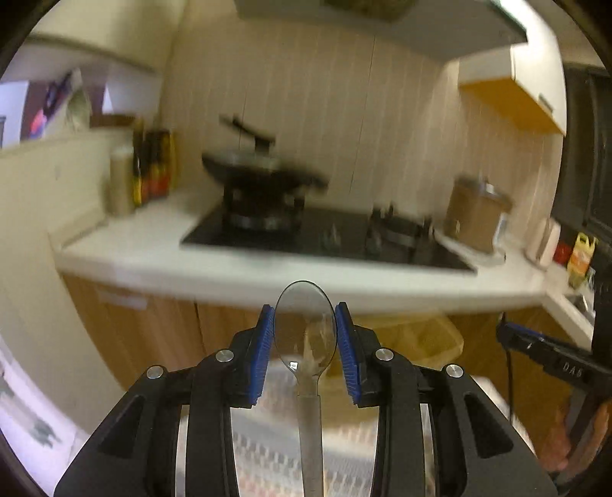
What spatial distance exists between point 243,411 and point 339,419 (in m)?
0.13

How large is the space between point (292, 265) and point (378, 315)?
0.18 m

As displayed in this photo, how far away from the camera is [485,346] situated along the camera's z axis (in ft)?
1.83

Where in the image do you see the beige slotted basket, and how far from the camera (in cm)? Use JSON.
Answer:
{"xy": [413, 337], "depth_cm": 27.3}

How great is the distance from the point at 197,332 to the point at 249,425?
238mm

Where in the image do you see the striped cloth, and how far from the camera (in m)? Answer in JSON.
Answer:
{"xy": [268, 451], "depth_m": 0.211}

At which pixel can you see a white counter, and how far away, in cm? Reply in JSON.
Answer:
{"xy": [237, 264], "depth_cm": 38.8}

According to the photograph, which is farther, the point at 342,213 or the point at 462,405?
the point at 342,213

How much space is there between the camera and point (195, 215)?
57.3 centimetres

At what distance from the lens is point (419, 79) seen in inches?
27.22

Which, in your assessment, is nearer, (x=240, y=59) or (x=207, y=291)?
(x=207, y=291)

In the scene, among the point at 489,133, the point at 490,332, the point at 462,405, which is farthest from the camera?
the point at 489,133

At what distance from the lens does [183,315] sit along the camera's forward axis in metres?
0.39

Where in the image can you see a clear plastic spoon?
(305,325)

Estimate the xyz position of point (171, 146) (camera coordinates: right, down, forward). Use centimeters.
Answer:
(-50.4, -39.9, 71.2)

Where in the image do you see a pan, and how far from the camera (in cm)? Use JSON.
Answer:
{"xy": [260, 164], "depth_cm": 44.7}

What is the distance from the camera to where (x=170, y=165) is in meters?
0.73

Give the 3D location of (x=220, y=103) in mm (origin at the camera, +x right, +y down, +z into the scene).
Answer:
(-318, -560, 704)

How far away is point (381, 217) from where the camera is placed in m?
0.68

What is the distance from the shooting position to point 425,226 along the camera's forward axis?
689mm

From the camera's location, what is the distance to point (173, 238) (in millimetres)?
435

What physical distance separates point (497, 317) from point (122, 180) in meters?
1.08

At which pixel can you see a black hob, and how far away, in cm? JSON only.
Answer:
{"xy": [306, 233], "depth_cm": 55.4}
